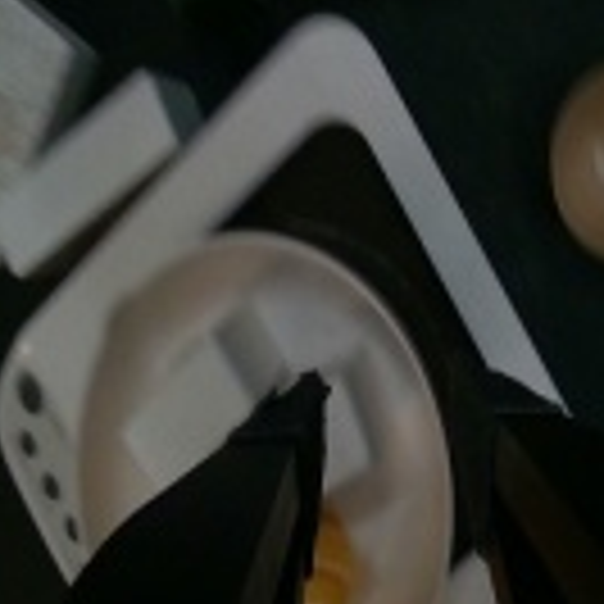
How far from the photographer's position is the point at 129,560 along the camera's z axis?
0.270 ft

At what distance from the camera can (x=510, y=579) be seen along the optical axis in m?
0.115

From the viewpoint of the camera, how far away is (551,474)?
95 mm

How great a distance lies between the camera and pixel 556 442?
0.338ft

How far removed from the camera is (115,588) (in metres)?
0.078
